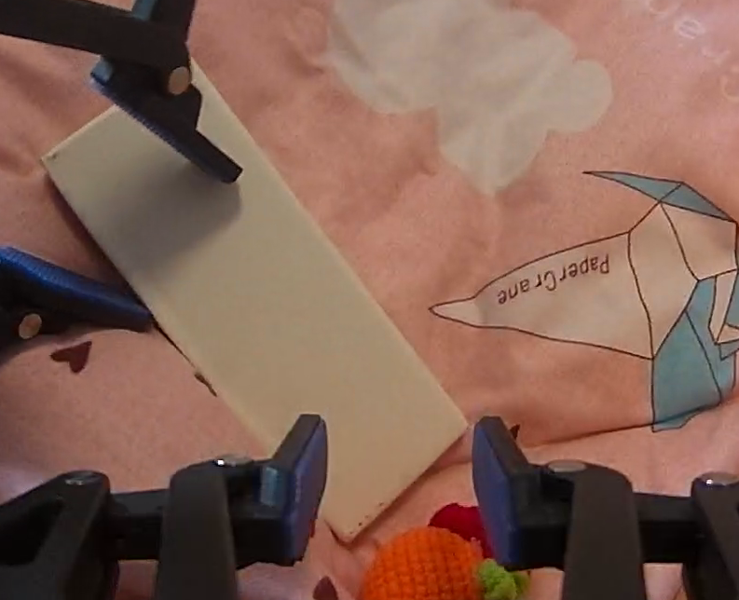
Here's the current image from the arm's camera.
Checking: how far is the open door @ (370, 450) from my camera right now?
I can't tell, because I don't see any open door.
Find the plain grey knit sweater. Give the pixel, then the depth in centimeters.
There isn't a plain grey knit sweater in this view.
